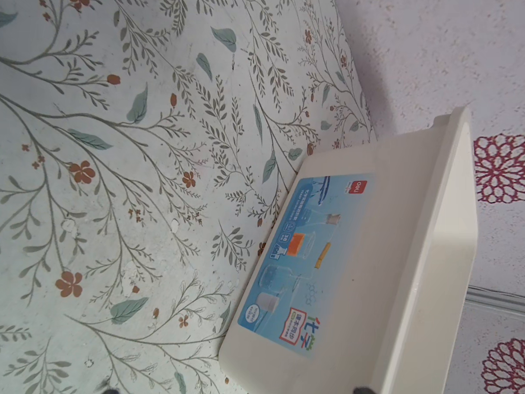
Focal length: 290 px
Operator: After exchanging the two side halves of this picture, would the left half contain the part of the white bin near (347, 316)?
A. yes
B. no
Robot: A
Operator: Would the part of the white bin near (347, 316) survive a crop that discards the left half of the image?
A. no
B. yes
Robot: B
